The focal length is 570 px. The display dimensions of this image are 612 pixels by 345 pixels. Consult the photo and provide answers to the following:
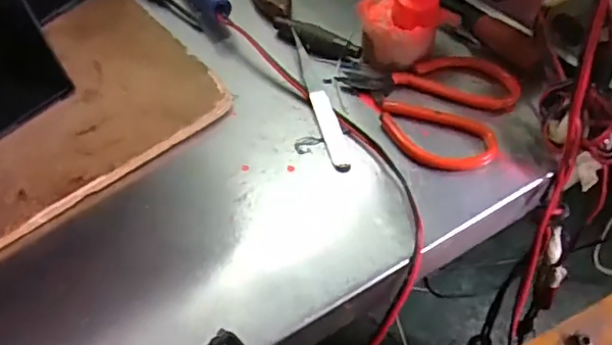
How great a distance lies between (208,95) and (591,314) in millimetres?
287

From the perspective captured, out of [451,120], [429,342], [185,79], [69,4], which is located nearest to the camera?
[451,120]

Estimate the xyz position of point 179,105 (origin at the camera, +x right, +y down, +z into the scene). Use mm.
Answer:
(-78, -41, 352)

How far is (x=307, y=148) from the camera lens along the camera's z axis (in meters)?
0.335

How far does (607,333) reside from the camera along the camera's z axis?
1.228ft

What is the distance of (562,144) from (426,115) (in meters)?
0.075

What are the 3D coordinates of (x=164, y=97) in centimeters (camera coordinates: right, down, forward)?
(-8.8, -4.7, 35.8)

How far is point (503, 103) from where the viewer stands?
0.347 m

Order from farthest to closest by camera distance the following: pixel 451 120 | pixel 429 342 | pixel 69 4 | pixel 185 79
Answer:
pixel 429 342 → pixel 69 4 → pixel 185 79 → pixel 451 120

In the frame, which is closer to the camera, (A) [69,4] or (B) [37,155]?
(B) [37,155]

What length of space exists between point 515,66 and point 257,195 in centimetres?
18.4

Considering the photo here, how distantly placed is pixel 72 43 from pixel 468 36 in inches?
10.74

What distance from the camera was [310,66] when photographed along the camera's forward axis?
371 millimetres

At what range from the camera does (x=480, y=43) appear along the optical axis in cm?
37.9

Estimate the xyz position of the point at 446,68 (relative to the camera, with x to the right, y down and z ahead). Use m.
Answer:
(0.089, -0.066, 0.364)

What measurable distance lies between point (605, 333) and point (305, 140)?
0.770 feet

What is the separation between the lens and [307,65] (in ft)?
1.219

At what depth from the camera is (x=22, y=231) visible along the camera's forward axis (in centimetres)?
30.8

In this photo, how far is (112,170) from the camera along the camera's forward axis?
12.83 inches

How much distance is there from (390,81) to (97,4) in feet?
0.756

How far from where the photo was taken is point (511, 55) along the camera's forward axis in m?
0.366

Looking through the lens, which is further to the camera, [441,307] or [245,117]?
[441,307]

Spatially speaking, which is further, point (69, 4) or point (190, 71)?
point (69, 4)
